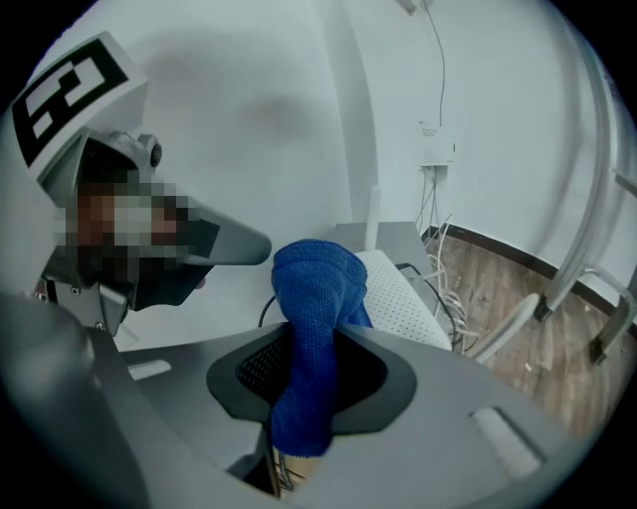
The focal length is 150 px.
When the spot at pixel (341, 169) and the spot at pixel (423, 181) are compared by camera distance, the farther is the spot at pixel (423, 181).
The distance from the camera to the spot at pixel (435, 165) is 576 mm.
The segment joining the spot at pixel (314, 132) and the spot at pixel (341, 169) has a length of 141 mm.
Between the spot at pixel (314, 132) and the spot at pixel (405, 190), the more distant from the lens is the spot at pixel (405, 190).
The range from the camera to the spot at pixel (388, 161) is 387 mm.
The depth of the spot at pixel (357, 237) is 356 mm.
